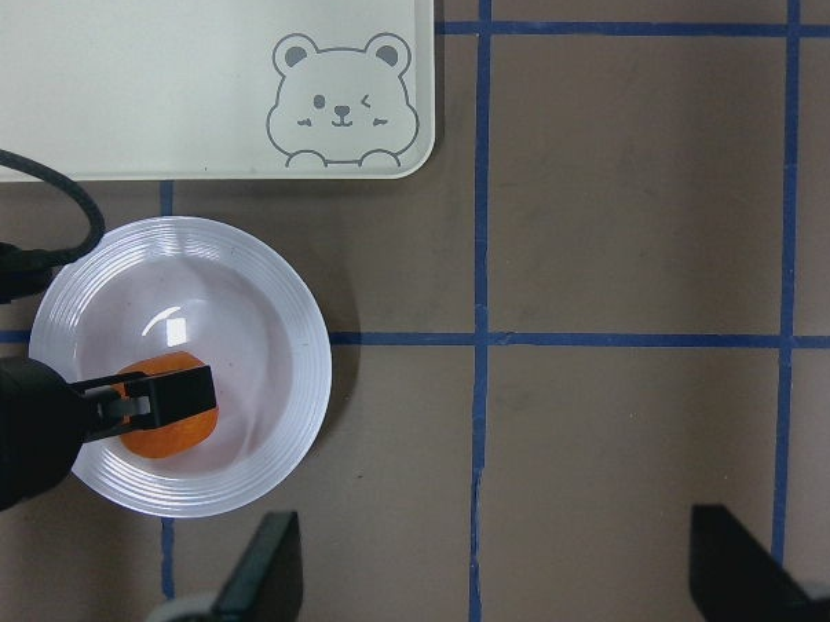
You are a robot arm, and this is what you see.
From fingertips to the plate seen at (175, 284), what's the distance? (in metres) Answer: Estimated at 0.395 metres.
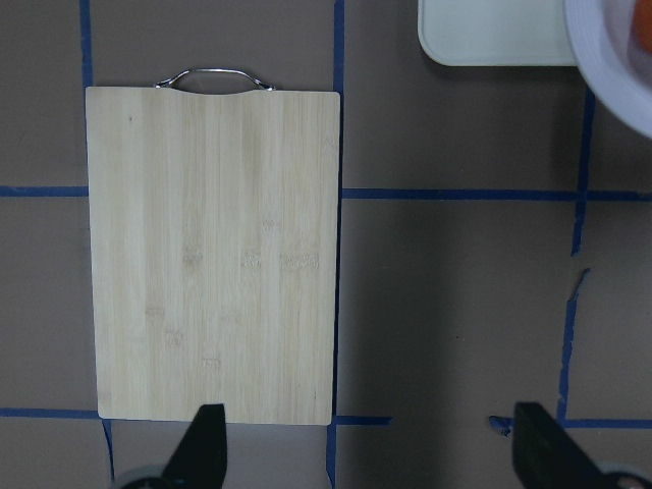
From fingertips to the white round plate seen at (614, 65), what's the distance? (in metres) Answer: Estimated at 0.314 metres.
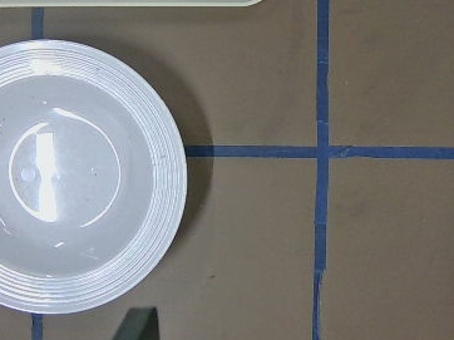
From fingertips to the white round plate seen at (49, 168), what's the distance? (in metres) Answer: Estimated at 0.403 metres.
